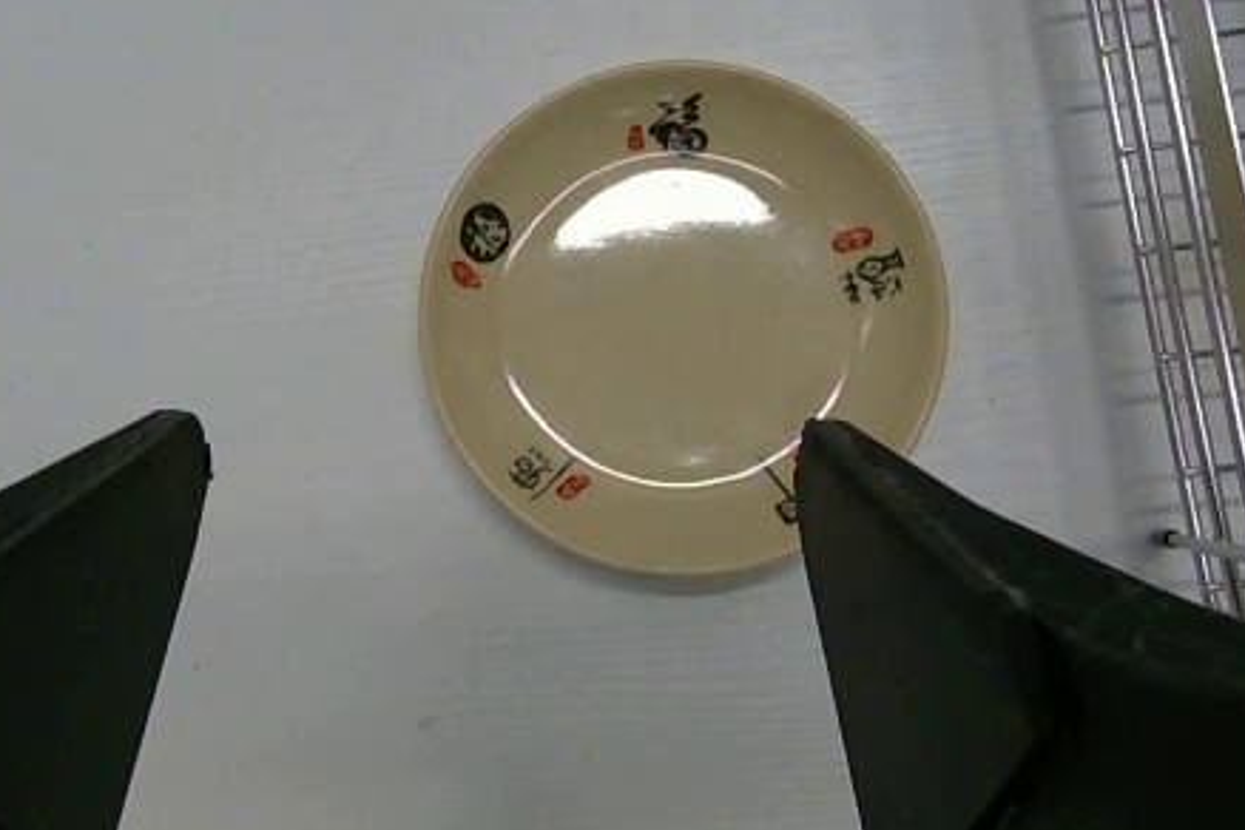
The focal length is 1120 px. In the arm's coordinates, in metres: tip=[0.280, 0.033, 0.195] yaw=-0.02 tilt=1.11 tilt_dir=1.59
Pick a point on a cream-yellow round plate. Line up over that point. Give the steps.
Cream-yellow round plate: pixel (683, 262)
Spot straight below the gripper: (569, 510)
Gap right in the image ≈ 0.035 m
Gap up in the image ≈ 0.074 m
Image right, in the arm's axes = (cos(yaw), sin(yaw)) = (cos(-0.02), sin(-0.02)) = (1.000, -0.020)
Image up, in the arm's axes = (-sin(yaw), cos(yaw)) = (0.020, 1.000)
Move = gap right * image right + gap up * image up = 0.035 * (1.000, -0.020) + 0.074 * (0.020, 1.000) = (0.036, 0.073) m
Goal = tip + move = (0.280, 0.033) + (0.036, 0.073) = (0.316, 0.106) m
Length of the move = sqrt(0.036^2 + 0.073^2) = 0.081 m
Lined up already (within 0.02 m)? 0.081 >= 0.02, so no
